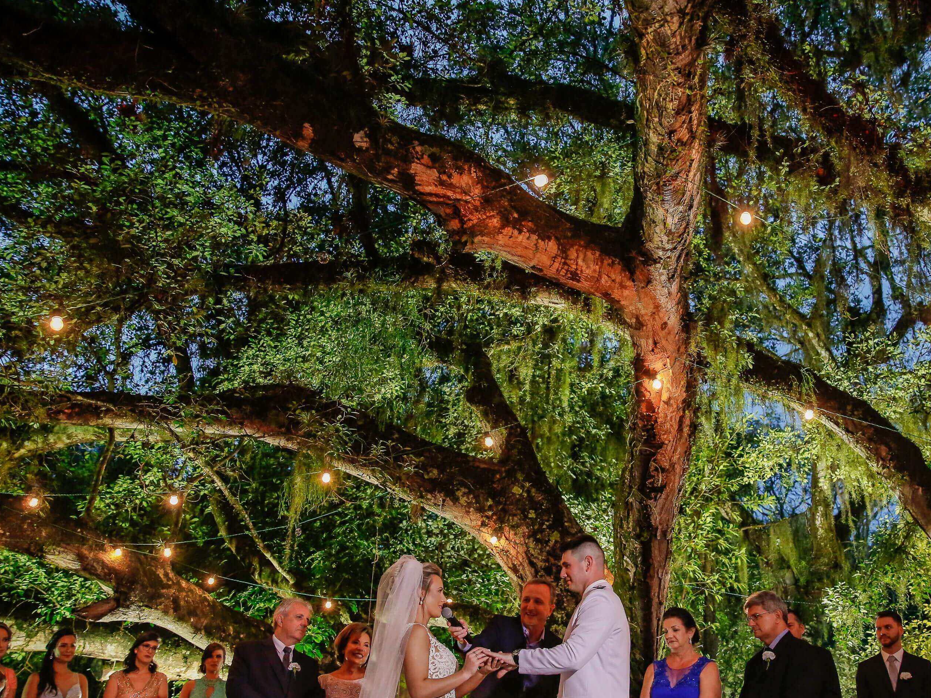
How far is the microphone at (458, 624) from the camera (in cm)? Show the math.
Edges: (442, 607), (470, 647)
Actual size across the view ~ 21.7 cm
Size in the image = sqrt((470 - 442)**2 + (647 - 607)**2) = 49 px
Focal length ~ 840 px
Depth = focal length * actual size / size in the image = 840 * 21.7 / 49 = 372.0 cm
